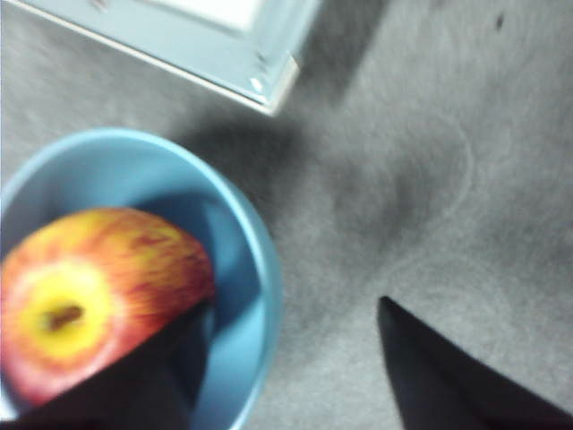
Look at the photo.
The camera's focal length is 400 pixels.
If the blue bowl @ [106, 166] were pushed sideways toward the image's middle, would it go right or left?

Right

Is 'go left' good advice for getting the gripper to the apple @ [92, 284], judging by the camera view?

Yes

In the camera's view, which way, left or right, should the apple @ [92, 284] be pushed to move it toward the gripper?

Right

